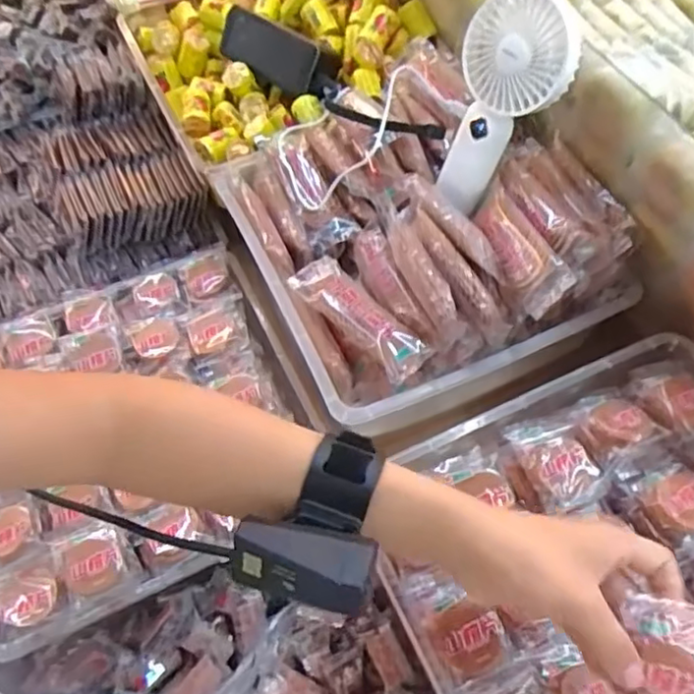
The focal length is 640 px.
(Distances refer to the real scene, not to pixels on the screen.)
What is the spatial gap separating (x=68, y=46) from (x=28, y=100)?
8.1cm

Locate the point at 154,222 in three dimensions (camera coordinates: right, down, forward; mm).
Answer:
(-202, -131, 674)

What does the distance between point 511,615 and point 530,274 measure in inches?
9.67

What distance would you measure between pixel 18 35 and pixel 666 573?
2.885ft

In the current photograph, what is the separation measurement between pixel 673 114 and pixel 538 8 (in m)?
0.13

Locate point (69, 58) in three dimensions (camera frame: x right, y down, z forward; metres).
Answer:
(-0.317, -0.329, 0.731)

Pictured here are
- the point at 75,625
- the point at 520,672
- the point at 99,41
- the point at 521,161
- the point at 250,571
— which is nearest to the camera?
the point at 250,571

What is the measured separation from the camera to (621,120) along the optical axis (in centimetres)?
49.1

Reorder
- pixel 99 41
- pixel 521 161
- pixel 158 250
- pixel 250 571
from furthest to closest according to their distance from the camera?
pixel 99 41 > pixel 158 250 > pixel 521 161 > pixel 250 571

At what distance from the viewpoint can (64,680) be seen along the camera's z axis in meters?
0.47

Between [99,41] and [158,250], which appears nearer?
[158,250]

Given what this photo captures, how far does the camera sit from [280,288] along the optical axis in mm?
548

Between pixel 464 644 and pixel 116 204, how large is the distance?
1.735 feet

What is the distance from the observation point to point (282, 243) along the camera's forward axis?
56.6 cm

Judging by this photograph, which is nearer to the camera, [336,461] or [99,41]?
[336,461]

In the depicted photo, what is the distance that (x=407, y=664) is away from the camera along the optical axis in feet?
1.58

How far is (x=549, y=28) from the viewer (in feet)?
1.53

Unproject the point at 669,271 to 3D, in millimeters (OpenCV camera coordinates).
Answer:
(265, -62, 526)

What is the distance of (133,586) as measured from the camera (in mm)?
481

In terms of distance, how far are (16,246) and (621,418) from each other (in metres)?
0.61

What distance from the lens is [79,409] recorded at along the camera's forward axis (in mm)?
309

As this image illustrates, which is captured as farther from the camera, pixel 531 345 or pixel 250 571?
pixel 531 345

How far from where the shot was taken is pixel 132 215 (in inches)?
25.96
